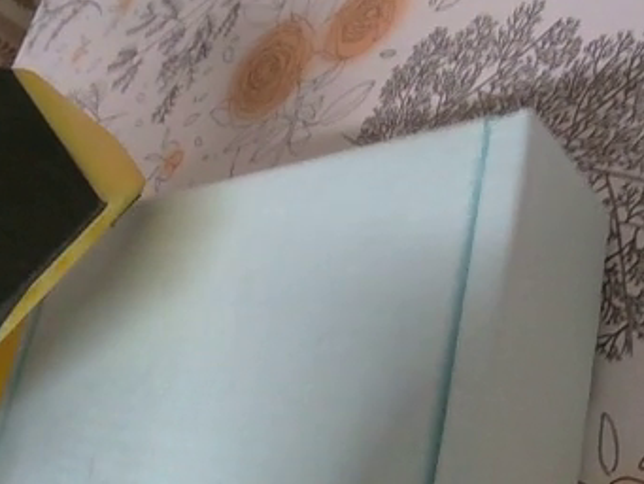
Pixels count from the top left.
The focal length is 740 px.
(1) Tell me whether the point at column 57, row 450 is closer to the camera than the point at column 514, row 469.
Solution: no
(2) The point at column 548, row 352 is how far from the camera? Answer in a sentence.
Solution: The point at column 548, row 352 is at a depth of 12.2cm.
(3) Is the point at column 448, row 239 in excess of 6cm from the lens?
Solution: yes
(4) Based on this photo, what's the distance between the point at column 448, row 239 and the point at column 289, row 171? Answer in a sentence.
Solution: The real-world distance between the point at column 448, row 239 and the point at column 289, row 171 is approximately 4.7cm.
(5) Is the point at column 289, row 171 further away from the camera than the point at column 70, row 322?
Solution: no
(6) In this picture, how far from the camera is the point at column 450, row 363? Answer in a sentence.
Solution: Along the camera's viewing axis, the point at column 450, row 363 is 11.0cm out.
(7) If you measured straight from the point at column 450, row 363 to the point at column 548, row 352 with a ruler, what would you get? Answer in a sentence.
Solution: The Euclidean distance from the point at column 450, row 363 to the point at column 548, row 352 measures 2.2cm.
